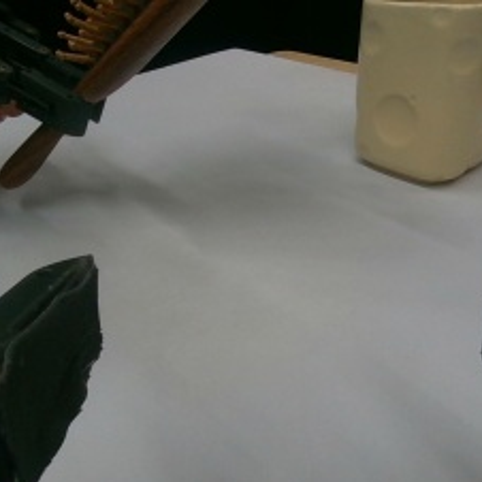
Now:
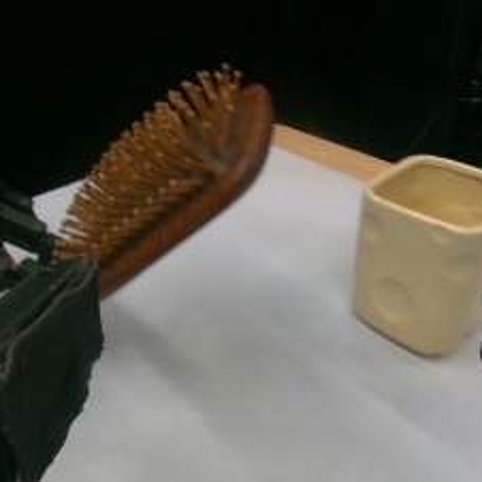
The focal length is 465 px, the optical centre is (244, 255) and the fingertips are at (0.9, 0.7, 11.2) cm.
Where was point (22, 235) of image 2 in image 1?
[27, 57]
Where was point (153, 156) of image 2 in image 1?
out of view
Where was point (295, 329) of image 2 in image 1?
[296, 173]
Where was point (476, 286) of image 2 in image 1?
out of view
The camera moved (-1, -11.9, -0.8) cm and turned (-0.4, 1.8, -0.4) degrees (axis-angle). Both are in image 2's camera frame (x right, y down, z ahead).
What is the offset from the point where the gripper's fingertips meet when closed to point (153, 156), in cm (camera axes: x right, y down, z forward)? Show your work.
In image 1: out of view, so can't triangulate
Depth by eye ≈ 20.3 cm
Right of the camera = (x − centre x) × depth / focal length = (153 − 244) × 20.3 / 465 = -4.0 cm
Down from the camera = (y − centre y) × depth / focal length = (156 − 255) × 20.3 / 465 = -4.3 cm
Offset = (right, down, depth) − fingertips = (-4.0, -4.3, 20.3) − (0.9, 0.7, 11.2) = (-4.9, -5.0, 9.1) cm
Would the fingertips close on that exact spot? no
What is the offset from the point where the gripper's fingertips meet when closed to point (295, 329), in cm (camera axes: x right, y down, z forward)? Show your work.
In image 1: (296, 173)
Lens distortion: small
Corrected for the turn = (296, 173) rotated by (0.4, -1.8, 0.4) degrees = (282, 170)
Parallax in y = 170 − 329 = -159 px
Pixels from centre = 170 − 255 = -85 px
Depth = (focal length × move down − pixels from centre × move ahead) / parallax = (465 × (-11.9) − (-85) × (-0.8)) / (-159) = (-5533.5 − 68) / (-159) = -5601.5 / (-159) = 35.2 cm
Right of the camera = (x − centre x) × depth / focal length = (295 − 244) × 35.2 / 465 = 3.9 cm
Down from the camera = (y − centre y) × depth / focal length = (329 − 255) × 35.2 / 465 = 5.6 cm
Offset = (right, down, depth) − fingertips = (3.9, 5.6, 35.2) − (0.9, 0.7, 11.2) = (3.0, 4.9, 24.0) cm
Would the fingertips close on that exact spot? no
